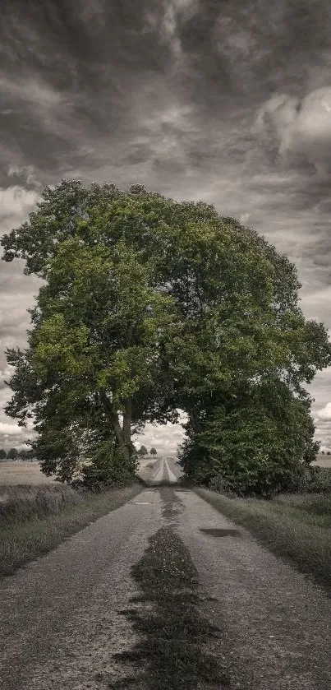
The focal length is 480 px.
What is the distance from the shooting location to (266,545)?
12.2 metres

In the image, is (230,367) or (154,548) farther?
(230,367)

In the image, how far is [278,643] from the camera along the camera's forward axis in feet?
18.7

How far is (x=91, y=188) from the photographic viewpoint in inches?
1332

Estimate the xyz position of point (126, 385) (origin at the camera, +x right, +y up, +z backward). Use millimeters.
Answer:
(-2181, -2274, -27031)

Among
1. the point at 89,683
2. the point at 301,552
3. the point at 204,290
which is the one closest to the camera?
the point at 89,683

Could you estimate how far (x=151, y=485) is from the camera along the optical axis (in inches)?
1505

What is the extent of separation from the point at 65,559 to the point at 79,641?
4.84 metres

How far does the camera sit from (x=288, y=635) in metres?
6.01

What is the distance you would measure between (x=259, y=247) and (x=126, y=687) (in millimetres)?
31763

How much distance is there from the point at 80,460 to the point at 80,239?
1381cm

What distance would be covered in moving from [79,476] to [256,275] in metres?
17.6

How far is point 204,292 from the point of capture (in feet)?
112

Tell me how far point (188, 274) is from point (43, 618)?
97.1 feet

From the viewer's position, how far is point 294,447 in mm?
30609

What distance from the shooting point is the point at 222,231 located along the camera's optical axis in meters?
31.0

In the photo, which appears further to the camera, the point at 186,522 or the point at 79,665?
the point at 186,522

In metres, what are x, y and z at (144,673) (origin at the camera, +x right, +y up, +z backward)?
(-0.21, -3.34, -4.88)

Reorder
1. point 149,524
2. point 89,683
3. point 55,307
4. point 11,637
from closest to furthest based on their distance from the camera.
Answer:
point 89,683 → point 11,637 → point 149,524 → point 55,307

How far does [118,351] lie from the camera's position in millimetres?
28438

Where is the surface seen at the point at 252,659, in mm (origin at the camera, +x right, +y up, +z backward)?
(957, -3448, -5258)

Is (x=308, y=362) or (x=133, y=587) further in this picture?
(x=308, y=362)

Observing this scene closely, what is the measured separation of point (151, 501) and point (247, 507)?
593 centimetres
